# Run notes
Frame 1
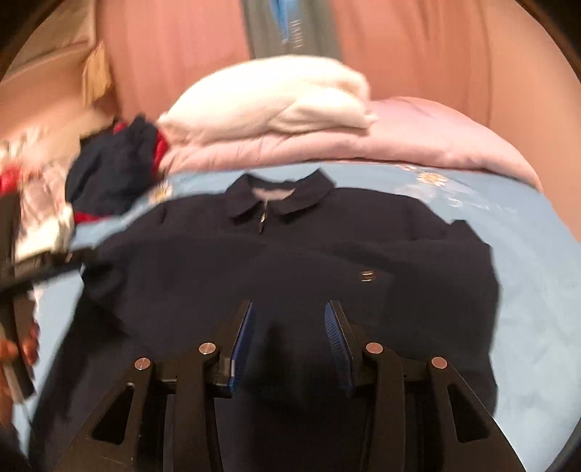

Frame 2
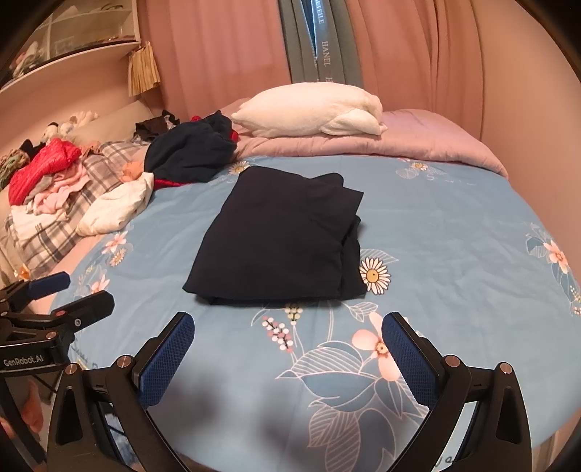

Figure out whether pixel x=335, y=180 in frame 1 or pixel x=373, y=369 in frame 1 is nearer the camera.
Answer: pixel x=373, y=369 in frame 1
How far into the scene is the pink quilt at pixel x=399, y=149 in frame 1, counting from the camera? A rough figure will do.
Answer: 37 centimetres
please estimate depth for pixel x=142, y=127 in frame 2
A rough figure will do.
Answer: 96 centimetres
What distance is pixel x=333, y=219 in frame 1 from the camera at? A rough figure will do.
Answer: 29 centimetres
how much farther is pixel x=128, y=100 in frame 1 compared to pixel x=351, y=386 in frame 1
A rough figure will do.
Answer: 82 centimetres
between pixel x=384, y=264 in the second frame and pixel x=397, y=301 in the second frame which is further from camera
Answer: pixel x=384, y=264 in the second frame
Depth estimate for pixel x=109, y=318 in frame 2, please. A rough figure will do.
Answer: 31 centimetres
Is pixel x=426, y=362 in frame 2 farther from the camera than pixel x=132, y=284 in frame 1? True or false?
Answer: false
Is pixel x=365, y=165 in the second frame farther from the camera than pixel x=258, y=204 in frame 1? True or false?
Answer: true
